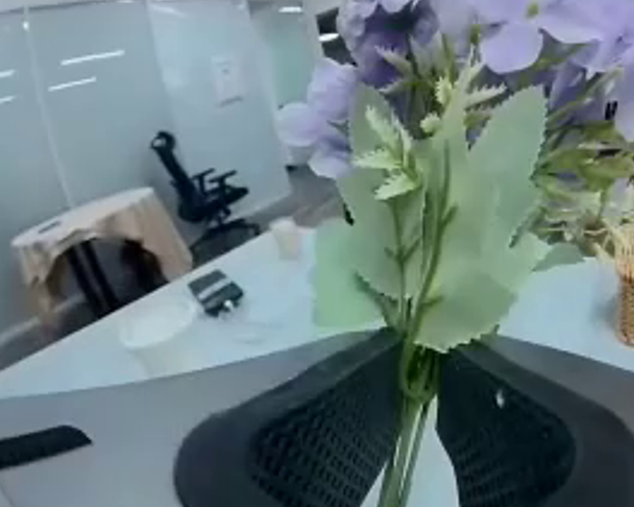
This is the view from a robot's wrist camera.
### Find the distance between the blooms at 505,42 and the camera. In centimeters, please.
7.8 cm from the camera.

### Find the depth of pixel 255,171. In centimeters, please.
The camera is 394.7 cm from pixel 255,171.

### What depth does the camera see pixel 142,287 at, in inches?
Its depth is about 118.4 in.

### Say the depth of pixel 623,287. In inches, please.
Estimated at 12.2 in.

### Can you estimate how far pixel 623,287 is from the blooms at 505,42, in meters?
The distance is about 0.372 m.

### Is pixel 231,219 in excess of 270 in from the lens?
no

